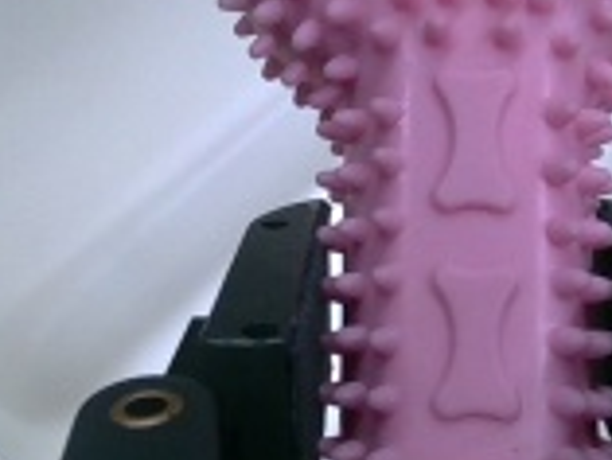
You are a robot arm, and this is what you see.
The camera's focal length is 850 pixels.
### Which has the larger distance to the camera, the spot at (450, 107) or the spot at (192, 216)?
the spot at (192, 216)

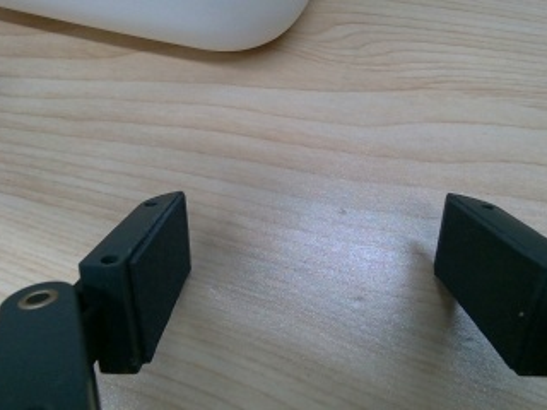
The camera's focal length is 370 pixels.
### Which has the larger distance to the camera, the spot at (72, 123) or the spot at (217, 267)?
the spot at (72, 123)

